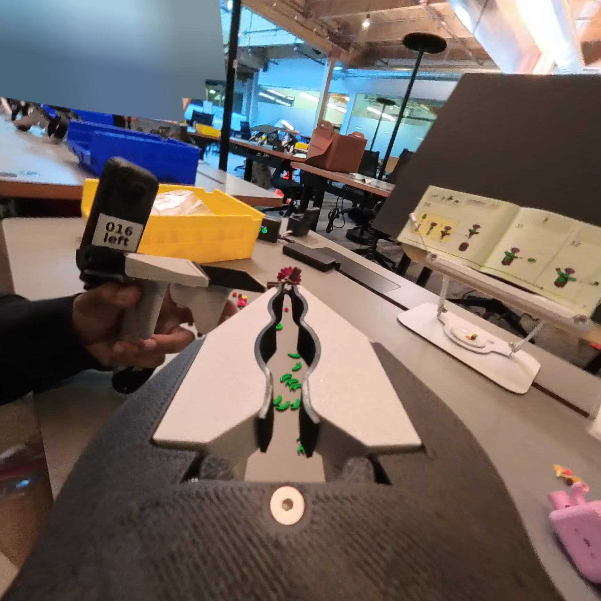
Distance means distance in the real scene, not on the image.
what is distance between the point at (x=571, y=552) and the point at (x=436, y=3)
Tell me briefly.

Around 676.7 cm.

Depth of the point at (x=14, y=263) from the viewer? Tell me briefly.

Roughly 41.6 cm from the viewpoint.

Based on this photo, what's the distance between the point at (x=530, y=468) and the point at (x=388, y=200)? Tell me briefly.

44.0 cm

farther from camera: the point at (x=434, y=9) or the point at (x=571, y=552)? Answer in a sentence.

My answer is the point at (x=434, y=9).

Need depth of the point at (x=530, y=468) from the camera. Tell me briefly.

Estimated at 31.6 cm.

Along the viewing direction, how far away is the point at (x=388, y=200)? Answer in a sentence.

The point at (x=388, y=200) sits about 53.3 cm away.

